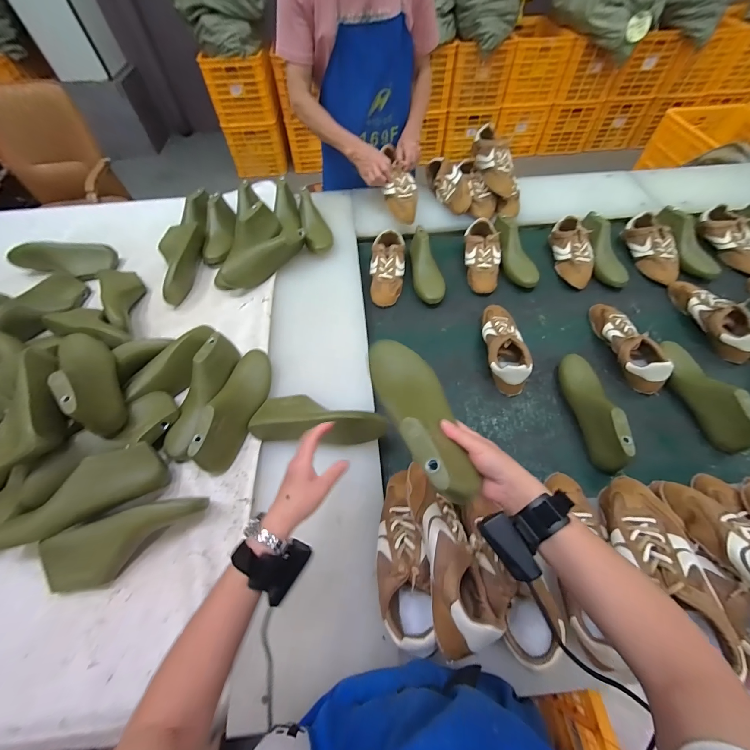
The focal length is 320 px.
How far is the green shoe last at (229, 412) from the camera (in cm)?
63.9
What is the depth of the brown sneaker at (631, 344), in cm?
77.5
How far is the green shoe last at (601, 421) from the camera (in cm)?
67.1
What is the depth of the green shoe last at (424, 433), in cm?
43.8
